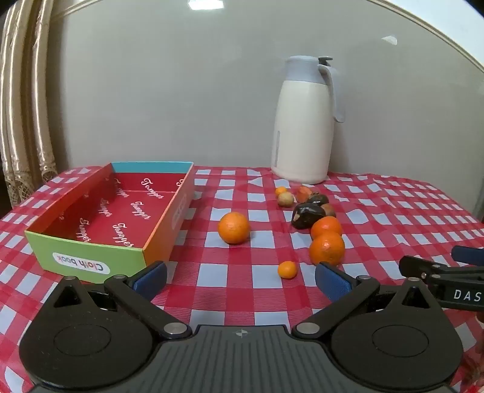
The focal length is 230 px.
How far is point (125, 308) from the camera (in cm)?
6.8
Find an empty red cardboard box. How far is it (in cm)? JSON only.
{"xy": [90, 218], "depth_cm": 30.3}
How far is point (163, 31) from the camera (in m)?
0.420
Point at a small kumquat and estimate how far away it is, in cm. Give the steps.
Location: (287, 270)
Opposite edges: (277, 269), (297, 269)
Apparent span = 297 - 277 = 20 px
Actual span ~ 2.1 cm
Depth = focal length * actual span / apparent span = 230 * 2.1 / 20 = 24.1 cm
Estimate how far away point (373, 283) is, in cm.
8.0
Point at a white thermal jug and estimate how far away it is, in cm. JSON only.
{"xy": [303, 121], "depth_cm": 40.0}
